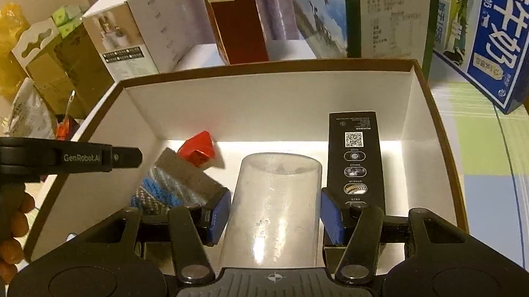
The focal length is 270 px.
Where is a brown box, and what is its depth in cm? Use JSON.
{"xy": [231, 7], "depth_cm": 35.9}
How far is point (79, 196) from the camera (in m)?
0.229
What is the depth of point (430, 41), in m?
0.290
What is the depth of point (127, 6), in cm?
36.9
